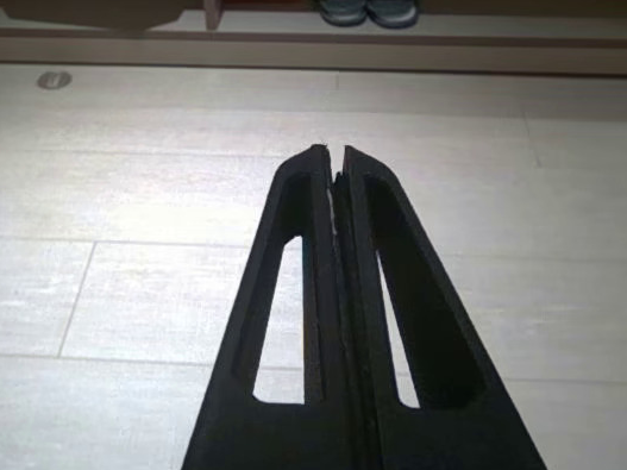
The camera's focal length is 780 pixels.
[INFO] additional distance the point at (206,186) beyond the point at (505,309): 15.0cm
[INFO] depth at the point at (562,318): 98.7cm
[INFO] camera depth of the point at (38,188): 112.7cm
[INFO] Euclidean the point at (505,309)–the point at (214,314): 36.4cm
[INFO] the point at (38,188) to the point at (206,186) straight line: 25.0cm
